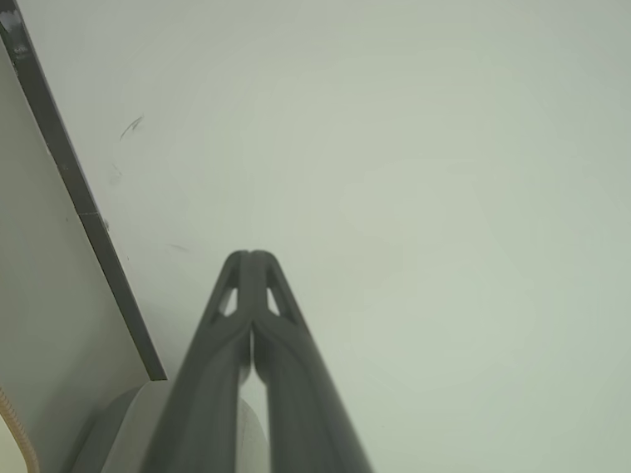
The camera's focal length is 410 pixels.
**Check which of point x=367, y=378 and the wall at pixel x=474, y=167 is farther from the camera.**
point x=367, y=378

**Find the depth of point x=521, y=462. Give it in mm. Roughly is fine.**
1180

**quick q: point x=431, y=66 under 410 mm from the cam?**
No.

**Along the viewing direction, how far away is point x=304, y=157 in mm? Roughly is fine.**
704

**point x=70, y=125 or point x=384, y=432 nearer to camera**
point x=70, y=125

